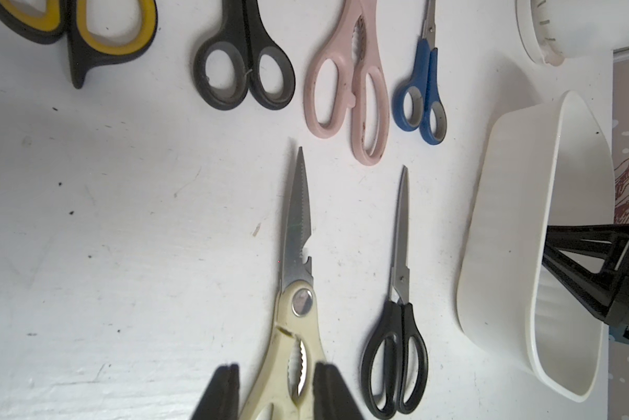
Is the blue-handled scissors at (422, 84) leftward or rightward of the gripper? Right.
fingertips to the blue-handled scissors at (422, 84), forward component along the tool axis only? About 22.6 centimetres.
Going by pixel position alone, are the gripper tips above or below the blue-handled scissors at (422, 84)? Below.
